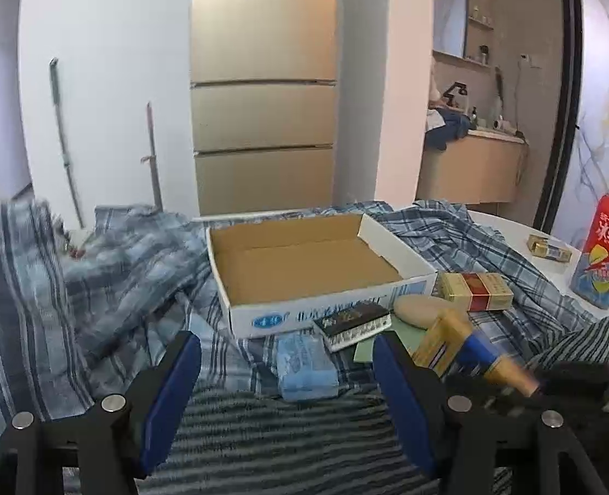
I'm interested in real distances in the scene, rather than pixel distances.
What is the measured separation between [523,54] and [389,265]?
218.3cm

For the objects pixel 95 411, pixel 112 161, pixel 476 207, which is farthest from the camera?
pixel 476 207

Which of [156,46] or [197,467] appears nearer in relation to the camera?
[197,467]

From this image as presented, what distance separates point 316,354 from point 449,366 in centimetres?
10.5

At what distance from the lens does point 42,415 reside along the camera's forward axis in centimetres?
12.7

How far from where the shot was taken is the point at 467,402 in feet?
0.239

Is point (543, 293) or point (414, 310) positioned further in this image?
point (543, 293)

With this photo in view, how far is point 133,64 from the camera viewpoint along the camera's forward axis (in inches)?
50.19

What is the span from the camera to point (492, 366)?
0.174m

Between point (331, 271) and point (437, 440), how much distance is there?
37.3 centimetres

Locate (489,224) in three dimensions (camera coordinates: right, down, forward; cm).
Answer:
(38.8, -4.8, 62.8)

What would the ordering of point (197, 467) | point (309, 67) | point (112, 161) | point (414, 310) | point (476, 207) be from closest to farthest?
1. point (197, 467)
2. point (414, 310)
3. point (309, 67)
4. point (112, 161)
5. point (476, 207)

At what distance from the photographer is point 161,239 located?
0.444 meters

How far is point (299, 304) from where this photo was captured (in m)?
0.313

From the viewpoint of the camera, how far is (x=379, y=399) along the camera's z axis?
234mm

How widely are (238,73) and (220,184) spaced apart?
40.7cm

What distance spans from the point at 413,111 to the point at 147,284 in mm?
1377

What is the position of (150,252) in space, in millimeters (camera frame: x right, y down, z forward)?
(-202, 6, 411)

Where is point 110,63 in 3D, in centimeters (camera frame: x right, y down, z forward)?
(-91.1, -88.4, 122.9)

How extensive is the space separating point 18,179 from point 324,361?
3942 mm

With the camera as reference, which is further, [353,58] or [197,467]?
[353,58]

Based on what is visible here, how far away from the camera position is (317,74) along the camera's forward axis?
1.104 meters

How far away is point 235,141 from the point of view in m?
1.139
